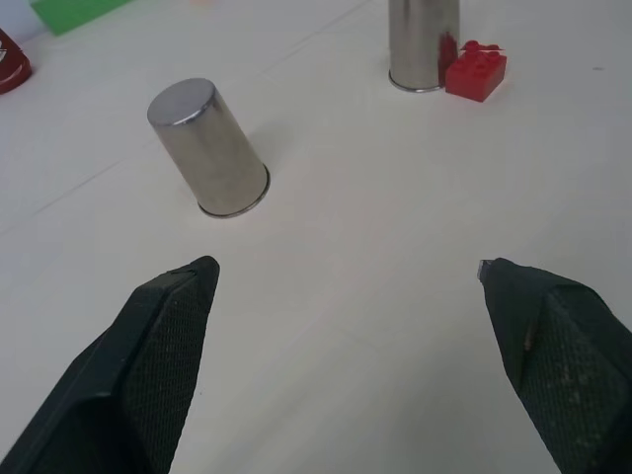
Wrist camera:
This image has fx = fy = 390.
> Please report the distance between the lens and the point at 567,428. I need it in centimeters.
That's 6.7 centimeters.
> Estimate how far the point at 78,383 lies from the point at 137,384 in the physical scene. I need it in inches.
About 0.3 inches apart.
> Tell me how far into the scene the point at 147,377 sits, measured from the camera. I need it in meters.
Somewhere near 0.063 meters.
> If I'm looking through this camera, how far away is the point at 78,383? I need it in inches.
2.3 inches from the camera.
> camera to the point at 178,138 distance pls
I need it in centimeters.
I'd estimate 22.5 centimeters.
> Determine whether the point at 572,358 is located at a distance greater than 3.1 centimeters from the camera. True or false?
true
